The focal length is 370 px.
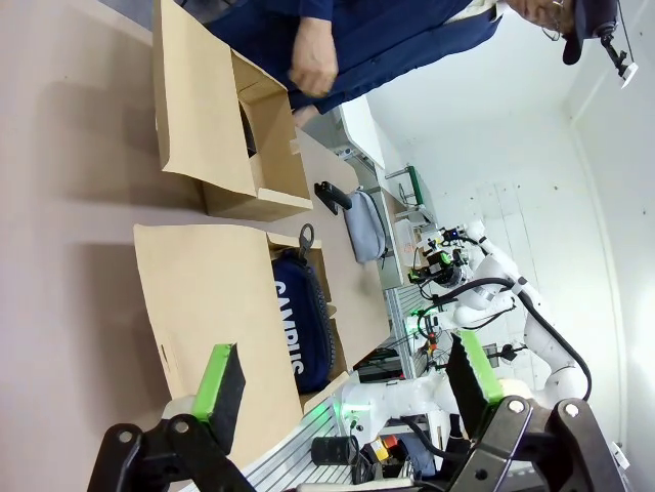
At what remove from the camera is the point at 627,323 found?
266.9 cm

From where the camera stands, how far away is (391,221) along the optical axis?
2150mm

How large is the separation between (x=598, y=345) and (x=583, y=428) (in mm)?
3905

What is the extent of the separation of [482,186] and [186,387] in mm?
3539

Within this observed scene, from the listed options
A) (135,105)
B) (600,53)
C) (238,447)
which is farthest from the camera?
(600,53)

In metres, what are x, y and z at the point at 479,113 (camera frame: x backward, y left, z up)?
(-3.131, -1.432, 1.298)

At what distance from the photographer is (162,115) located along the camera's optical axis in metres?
0.302

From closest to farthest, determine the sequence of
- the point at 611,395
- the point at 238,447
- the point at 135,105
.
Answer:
the point at 238,447 → the point at 135,105 → the point at 611,395

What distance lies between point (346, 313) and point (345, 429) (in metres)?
0.380

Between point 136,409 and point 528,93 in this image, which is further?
point 528,93

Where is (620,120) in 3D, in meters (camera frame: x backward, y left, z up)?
(-2.311, -2.504, 1.116)

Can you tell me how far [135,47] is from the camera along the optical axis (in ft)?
1.338

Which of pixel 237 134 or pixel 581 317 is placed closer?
pixel 237 134

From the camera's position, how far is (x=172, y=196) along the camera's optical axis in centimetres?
44.4

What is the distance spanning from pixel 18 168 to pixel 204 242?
0.204m

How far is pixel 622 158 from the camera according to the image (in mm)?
2424

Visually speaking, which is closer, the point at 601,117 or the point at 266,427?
the point at 266,427

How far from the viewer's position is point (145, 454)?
0.081 m

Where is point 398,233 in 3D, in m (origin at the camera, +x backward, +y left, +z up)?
(-2.207, -0.430, 0.110)

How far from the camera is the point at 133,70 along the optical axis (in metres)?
0.402

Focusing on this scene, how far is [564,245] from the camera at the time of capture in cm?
305.7

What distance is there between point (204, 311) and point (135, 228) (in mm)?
103

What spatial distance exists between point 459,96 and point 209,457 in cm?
334.9
